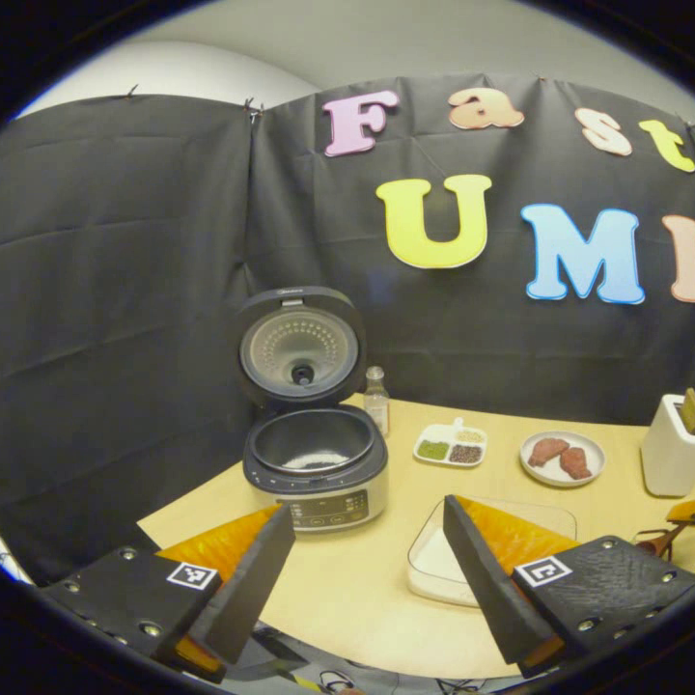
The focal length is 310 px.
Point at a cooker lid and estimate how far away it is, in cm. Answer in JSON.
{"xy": [299, 321], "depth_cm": 54.0}
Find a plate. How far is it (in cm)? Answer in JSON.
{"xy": [547, 471], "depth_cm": 55.4}
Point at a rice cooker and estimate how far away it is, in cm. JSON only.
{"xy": [316, 447], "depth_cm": 61.6}
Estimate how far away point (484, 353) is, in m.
0.894
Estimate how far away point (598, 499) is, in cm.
43.3
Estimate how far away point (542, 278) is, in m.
0.749
